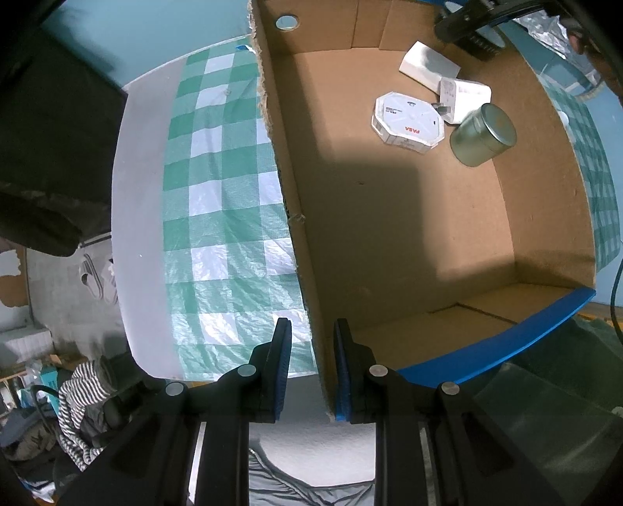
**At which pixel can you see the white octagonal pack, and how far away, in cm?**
x=409, y=122, 17.3 cm

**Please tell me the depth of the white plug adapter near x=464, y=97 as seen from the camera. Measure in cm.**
Approx. 15.3 cm.

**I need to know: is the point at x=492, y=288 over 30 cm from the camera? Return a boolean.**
False

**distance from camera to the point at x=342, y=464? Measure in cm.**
Approx. 46.4 cm.

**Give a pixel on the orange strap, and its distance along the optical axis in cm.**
Not in frame.

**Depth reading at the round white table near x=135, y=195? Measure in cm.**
Approx. 19.7 cm.

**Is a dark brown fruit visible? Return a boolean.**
False

